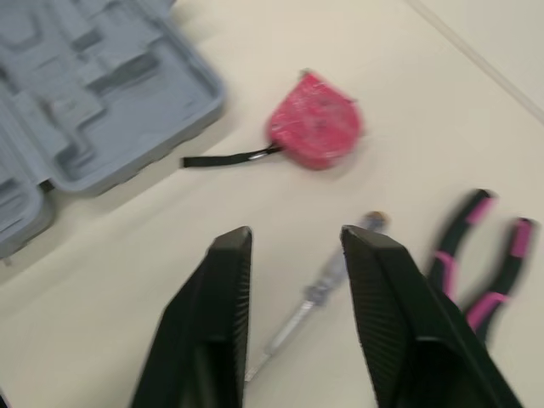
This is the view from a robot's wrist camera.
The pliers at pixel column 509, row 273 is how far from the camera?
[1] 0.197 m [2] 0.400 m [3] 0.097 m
[1]
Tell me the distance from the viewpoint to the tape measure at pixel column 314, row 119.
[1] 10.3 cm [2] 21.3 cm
[2]
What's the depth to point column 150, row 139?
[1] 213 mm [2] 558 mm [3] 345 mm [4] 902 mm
[1]
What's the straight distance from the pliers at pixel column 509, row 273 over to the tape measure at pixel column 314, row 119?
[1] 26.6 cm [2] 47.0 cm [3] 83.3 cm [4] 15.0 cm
[4]
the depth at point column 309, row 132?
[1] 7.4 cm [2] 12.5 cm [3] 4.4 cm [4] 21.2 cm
[4]
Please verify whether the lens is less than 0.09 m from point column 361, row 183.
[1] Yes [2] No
[2]
